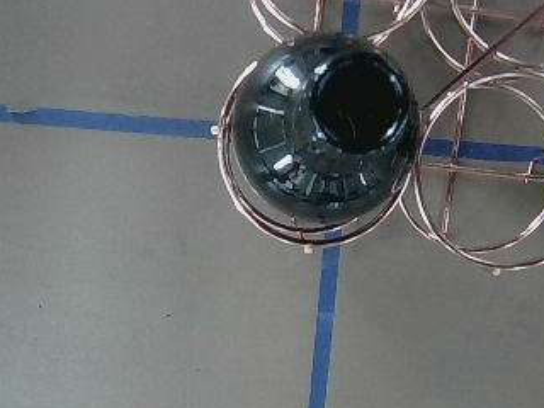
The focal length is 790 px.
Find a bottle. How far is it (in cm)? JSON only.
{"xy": [323, 109], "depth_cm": 19.9}
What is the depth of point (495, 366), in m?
0.475
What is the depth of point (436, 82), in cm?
45.0
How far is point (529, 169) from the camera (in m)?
0.456
